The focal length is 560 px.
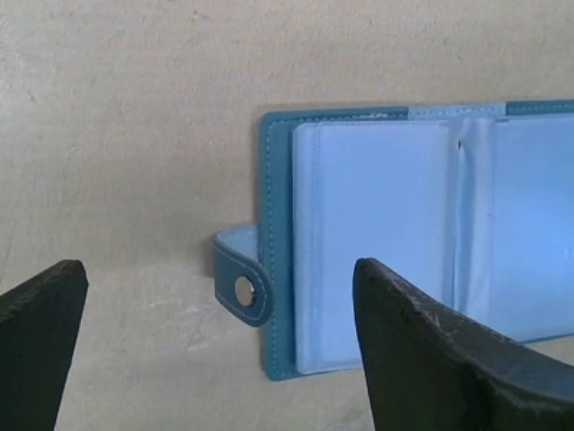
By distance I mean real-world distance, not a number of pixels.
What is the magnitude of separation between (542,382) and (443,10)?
0.174 metres

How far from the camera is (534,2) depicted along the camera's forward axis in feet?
0.735

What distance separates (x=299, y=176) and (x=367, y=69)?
4.9cm

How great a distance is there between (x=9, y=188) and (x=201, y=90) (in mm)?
73

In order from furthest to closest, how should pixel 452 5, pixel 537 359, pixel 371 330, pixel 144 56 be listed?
1. pixel 452 5
2. pixel 144 56
3. pixel 371 330
4. pixel 537 359

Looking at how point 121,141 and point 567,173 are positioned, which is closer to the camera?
point 121,141

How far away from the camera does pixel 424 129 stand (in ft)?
0.696

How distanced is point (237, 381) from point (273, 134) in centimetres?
9.6

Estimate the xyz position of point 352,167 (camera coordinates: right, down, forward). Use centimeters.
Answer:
(2.4, -1.8, 20.6)

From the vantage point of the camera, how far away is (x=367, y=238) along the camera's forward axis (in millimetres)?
213

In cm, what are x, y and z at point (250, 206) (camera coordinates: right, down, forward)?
(-1.4, -0.3, 20.7)

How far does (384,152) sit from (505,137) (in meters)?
0.052

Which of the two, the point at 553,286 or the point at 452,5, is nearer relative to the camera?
the point at 452,5

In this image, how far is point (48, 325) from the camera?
116mm

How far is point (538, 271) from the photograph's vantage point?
24.0 centimetres

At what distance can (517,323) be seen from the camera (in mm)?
242

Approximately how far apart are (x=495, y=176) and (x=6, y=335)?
18.8 centimetres

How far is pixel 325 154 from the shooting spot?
0.202m

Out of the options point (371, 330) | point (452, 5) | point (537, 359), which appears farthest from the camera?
point (452, 5)

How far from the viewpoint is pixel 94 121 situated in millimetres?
185

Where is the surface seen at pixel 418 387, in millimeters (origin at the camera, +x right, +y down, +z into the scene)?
(22, 29, 98)

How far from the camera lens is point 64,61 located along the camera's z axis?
17.8cm
